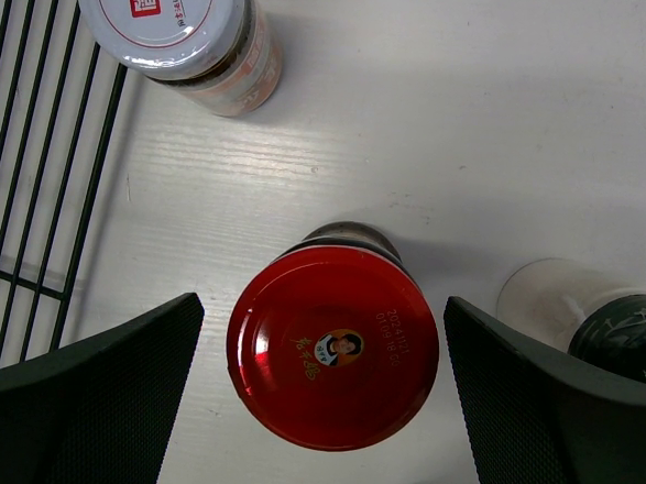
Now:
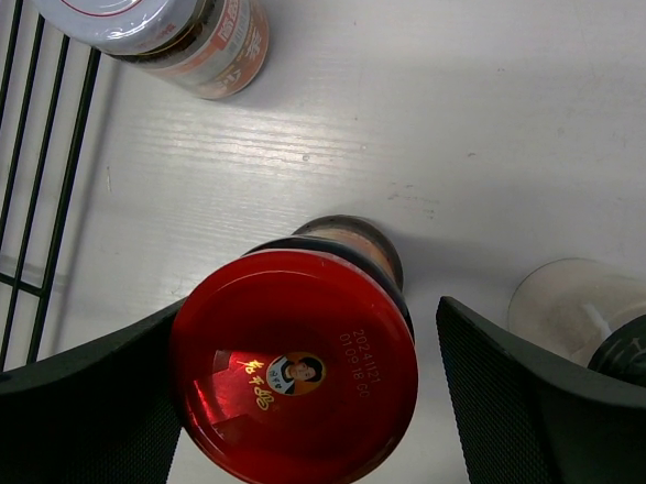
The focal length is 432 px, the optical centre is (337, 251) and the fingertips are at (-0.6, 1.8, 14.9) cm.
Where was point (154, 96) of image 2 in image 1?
[174, 112]
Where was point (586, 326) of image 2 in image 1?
[565, 314]
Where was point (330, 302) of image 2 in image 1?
[370, 288]
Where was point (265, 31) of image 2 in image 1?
[279, 56]
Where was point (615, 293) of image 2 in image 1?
[589, 285]
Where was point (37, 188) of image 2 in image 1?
[61, 198]
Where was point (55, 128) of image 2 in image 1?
[80, 141]
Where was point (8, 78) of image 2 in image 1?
[36, 94]
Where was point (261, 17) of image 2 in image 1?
[276, 44]
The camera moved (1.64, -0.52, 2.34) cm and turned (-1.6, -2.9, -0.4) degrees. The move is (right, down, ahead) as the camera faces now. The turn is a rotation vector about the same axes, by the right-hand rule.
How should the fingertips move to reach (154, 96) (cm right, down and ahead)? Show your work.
Match in image 1: (174, 112)
Lens distortion: small
With the camera's turn undone = (174, 112) rotated by (1.6, 2.9, 0.4) degrees = (198, 100)
Disparity in x = 198 - 154 = 44 px
Pixels from centre = 198 - 337 = -139 px
Depth = (focal length · move right - pixels from centre · move ahead) / disparity = (432 · 1.64 - (-139) · 2.34) / 44 = (708.48 - (-325.26)) / 44 = 1033.74 / 44 = 23.5 cm
Right of the camera = (x - centre x) · depth / focal length = (154 - 337) · 23.5 / 432 = -10.0 cm
Down from the camera = (y - centre y) · depth / focal length = (96 - 251) · 23.5 / 432 = -8.4 cm
Offset = (right, down, depth) - fingertips = (-10.0, -8.4, 23.5) - (-0.6, 1.8, 14.9) = (-9.4, -10.2, 8.6) cm
Would closing now pinch that exact spot? no
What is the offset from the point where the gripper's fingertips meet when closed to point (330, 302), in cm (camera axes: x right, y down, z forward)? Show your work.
Match in image 1: (370, 288)
Lens distortion: small
With the camera's turn undone = (370, 288) rotated by (1.6, 2.9, 0.4) degrees = (392, 276)
Disparity in x = 392 - 330 = 62 px
Pixels from centre = 392 - 337 = 55 px
Depth = (focal length · move right - pixels from centre · move ahead) / disparity = (432 · 1.64 - 55 · 2.34) / 62 = (708.48 - 128.7) / 62 = 579.78 / 62 = 9.4 cm
Right of the camera = (x - centre x) · depth / focal length = (330 - 337) · 9.4 / 432 = -0.2 cm
Down from the camera = (y - centre y) · depth / focal length = (302 - 251) · 9.4 / 432 = 1.1 cm
Offset = (right, down, depth) - fingertips = (-0.2, 1.1, 9.4) - (-0.6, 1.8, 14.9) = (0.4, -0.7, -5.5) cm
Would closing now pinch that exact spot? no
